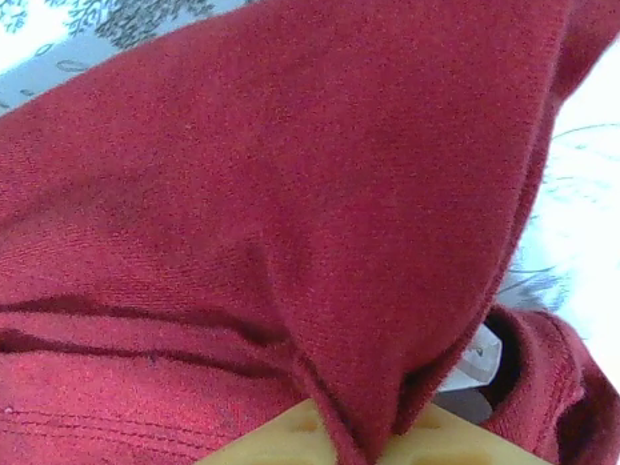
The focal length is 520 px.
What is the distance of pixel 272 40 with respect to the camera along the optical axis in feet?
0.457

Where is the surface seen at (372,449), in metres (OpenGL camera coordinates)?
(0.009, -0.030, -0.071)

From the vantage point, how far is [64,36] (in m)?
0.167

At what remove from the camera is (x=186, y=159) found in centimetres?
14.2

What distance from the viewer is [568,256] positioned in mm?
182

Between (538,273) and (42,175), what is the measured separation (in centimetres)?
16.3

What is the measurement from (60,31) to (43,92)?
2.0 cm

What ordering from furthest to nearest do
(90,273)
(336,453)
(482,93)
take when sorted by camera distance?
1. (90,273)
2. (482,93)
3. (336,453)

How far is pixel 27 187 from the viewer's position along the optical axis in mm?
152

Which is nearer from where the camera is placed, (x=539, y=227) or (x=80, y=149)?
(x=80, y=149)

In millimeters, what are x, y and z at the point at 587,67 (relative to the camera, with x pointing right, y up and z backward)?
(94, 56, -168)

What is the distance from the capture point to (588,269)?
0.600 ft

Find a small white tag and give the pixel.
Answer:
[478,355]

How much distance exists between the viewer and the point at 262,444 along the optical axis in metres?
0.075

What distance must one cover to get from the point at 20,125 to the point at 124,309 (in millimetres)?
60

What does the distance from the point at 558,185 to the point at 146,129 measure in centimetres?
13.8

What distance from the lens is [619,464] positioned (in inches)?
7.59

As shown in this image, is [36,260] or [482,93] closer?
[482,93]
